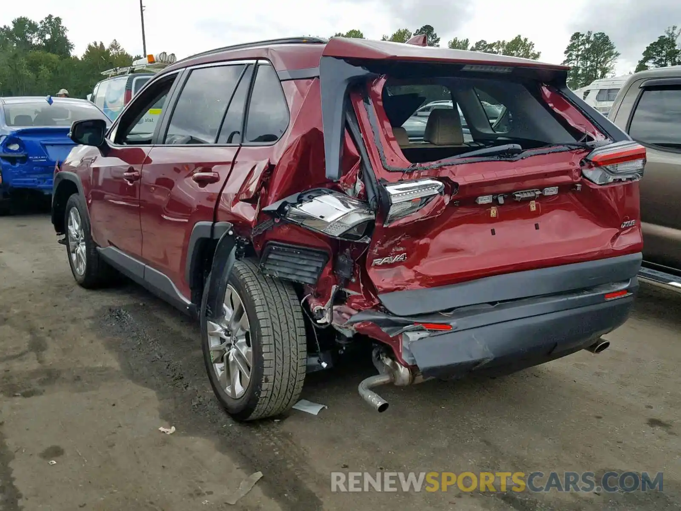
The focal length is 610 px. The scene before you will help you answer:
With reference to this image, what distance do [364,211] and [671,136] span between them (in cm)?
352

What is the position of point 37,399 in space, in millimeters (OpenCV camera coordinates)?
(-1640, 780, 3279)

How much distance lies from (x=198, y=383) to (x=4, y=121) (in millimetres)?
6997

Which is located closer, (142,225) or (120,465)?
(120,465)

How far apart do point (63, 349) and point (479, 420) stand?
8.77ft

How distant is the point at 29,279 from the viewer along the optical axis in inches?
220

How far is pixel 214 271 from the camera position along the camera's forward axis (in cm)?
308

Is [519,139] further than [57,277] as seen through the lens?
No

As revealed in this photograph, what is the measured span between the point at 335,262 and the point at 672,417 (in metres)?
2.07

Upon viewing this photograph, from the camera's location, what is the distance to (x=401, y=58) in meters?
2.41

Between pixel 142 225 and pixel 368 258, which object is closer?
pixel 368 258

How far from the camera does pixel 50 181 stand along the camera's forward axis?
838cm

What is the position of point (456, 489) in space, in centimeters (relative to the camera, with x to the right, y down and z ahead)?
(49, 99, 256)

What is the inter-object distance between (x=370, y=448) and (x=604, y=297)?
4.21 feet

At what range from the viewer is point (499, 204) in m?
2.60

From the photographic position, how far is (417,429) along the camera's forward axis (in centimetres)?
303

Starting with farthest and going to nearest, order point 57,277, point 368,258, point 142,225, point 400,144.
point 57,277 > point 142,225 > point 400,144 > point 368,258

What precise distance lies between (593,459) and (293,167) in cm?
191

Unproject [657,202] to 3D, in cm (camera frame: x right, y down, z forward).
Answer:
(246, -41, 471)

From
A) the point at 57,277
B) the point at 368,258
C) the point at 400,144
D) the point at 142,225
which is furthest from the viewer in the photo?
the point at 57,277

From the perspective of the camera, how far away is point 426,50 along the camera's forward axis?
2.63m

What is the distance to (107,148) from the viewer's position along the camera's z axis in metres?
4.44

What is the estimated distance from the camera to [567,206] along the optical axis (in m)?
2.76
